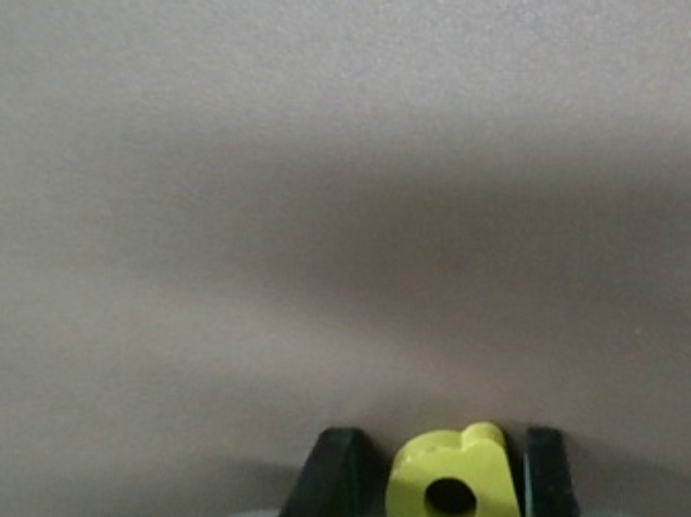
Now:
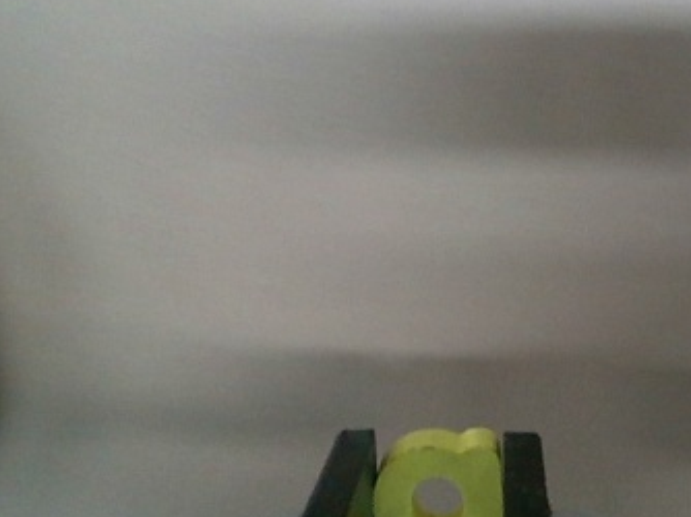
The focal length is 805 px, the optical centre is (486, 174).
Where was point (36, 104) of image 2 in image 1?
out of view
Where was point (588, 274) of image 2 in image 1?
out of view
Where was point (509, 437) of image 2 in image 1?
on the gripper
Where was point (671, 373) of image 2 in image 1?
[23, 115]
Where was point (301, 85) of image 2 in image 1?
out of view
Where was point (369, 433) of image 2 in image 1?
on the gripper
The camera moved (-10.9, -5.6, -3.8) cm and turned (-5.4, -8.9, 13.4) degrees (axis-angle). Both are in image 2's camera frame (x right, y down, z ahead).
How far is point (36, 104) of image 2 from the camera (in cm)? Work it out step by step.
Same point in image 1: out of view, so can't triangulate
Depth: about 19.4 cm
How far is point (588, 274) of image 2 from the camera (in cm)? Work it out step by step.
Same point in image 1: out of view, so can't triangulate
Depth: about 19.1 cm
